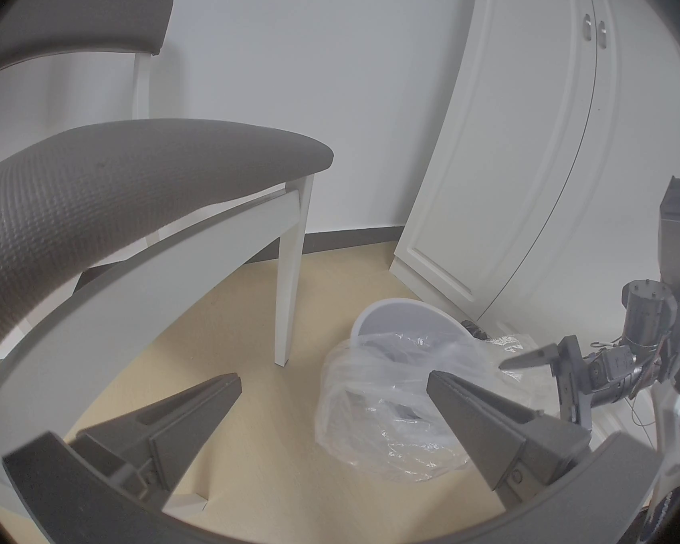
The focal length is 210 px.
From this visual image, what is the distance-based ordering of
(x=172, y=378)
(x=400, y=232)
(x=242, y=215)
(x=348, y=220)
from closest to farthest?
(x=242, y=215)
(x=172, y=378)
(x=348, y=220)
(x=400, y=232)

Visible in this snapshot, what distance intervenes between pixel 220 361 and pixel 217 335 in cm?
7.5

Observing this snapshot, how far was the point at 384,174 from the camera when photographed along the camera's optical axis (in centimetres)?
81.2

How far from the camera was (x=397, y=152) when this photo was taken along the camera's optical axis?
77.8 centimetres

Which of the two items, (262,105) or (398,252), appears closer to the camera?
(262,105)

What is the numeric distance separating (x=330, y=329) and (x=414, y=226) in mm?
461

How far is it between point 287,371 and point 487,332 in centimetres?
59.7

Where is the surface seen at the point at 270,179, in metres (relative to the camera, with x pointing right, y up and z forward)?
(-0.042, 0.057, 0.115)

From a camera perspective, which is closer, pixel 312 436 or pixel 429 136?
pixel 312 436

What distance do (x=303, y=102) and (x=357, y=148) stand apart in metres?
0.254

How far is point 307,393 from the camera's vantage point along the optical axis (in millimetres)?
399

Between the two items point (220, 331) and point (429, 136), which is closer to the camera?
point (220, 331)

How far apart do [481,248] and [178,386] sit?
2.743 feet

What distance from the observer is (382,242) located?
1078 millimetres

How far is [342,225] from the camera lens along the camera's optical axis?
853mm

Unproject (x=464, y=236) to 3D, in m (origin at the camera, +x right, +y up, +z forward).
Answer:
(0.380, 0.108, 0.572)

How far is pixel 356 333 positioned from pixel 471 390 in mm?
195

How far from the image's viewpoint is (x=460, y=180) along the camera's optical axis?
0.540m

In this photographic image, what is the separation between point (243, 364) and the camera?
411mm

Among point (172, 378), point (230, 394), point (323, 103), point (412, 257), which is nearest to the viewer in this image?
point (230, 394)

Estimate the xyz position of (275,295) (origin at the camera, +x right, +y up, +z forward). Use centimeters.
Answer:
(-19.7, -7.1, 60.9)

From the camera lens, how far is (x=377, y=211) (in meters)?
0.926

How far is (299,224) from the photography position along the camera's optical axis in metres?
0.244
